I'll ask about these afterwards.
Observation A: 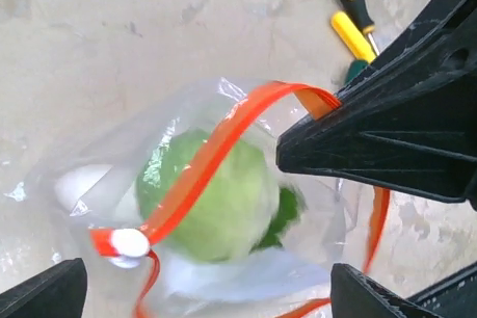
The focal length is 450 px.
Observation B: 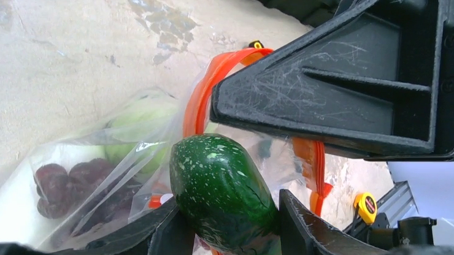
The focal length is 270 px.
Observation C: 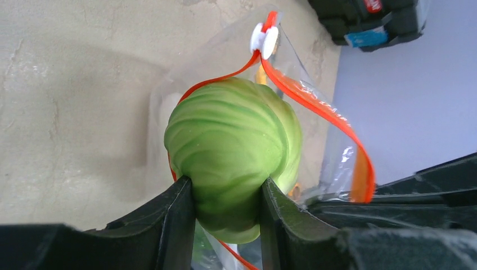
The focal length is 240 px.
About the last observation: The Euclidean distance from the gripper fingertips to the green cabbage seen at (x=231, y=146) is 3.2cm.
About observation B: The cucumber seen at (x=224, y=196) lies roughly 4.6cm from the fingertips.
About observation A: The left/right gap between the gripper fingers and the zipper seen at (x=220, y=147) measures 0.4cm right.
